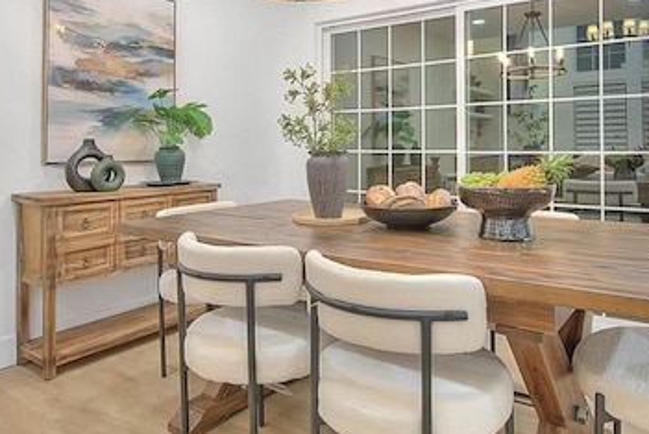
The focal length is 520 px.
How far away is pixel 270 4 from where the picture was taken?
4.09 m

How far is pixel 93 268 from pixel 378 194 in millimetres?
1690

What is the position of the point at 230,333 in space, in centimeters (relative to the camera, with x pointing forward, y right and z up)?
(173, -29, -36)

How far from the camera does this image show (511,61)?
3.23 meters

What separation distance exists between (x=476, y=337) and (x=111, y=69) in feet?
9.08

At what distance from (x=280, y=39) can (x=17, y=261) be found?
8.08ft

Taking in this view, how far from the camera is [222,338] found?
1.71 metres

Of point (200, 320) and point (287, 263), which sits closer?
point (287, 263)

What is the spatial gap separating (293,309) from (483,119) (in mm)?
2134

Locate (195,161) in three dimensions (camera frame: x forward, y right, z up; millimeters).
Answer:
(3679, -884, 403)

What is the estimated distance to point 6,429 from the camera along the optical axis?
2.28 m

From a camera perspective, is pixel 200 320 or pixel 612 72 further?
pixel 612 72

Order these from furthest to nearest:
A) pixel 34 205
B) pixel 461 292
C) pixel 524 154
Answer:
pixel 524 154, pixel 34 205, pixel 461 292

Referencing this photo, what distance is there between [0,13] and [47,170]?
0.83 metres

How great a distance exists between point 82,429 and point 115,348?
2.81ft

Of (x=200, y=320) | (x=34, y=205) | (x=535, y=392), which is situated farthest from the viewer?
(x=34, y=205)

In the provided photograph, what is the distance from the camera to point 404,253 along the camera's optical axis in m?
1.45

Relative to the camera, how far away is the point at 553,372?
1424mm

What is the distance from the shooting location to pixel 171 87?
3.43 metres

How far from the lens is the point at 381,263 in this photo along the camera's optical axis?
137 cm

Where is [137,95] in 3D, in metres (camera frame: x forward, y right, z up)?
(3.25, -1.14, 0.77)

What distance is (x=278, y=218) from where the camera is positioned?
7.28 feet

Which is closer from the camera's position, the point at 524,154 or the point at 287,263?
the point at 287,263
